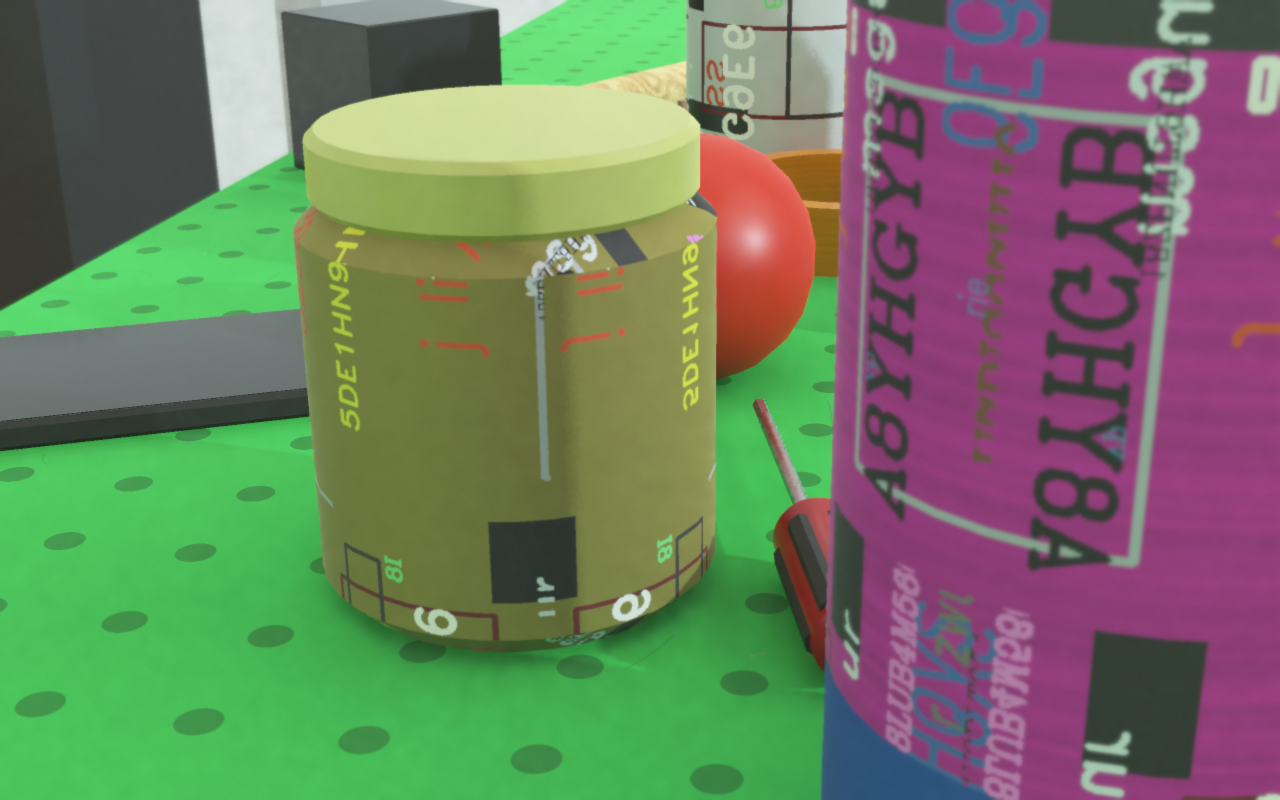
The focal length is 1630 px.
[INFO] the jar at column 510, row 360 to pixel column 739, row 190 dist: 6 inches.
[INFO] d(pixel column 205, row 323, pixel column 369, row 369): 8 inches.
[INFO] deeper object, pixel column 310, row 482 vs the jar at column 510, row 360: Pixel column 310, row 482.
[INFO] pixel column 1219, row 5 / pixel column 310, row 482 distance: 11 inches.
[INFO] pixel column 436, row 17 observed depth: 27 inches.
[INFO] pixel column 205, row 323 depth value: 20 inches.
